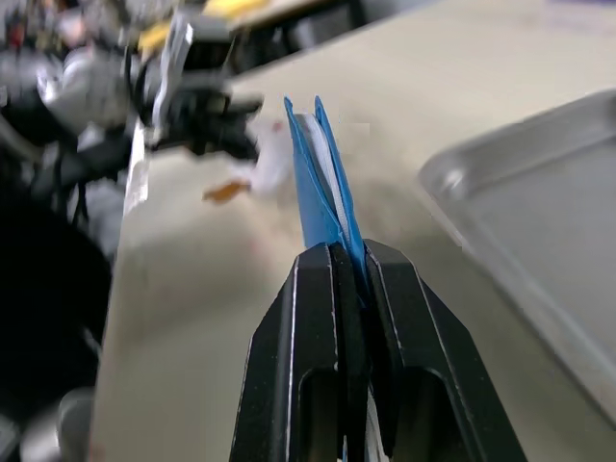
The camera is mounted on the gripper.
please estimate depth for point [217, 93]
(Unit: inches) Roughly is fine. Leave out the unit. 12
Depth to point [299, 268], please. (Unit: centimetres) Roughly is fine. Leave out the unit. 7
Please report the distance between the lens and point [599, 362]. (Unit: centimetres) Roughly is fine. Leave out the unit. 17
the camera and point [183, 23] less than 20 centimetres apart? Nope.
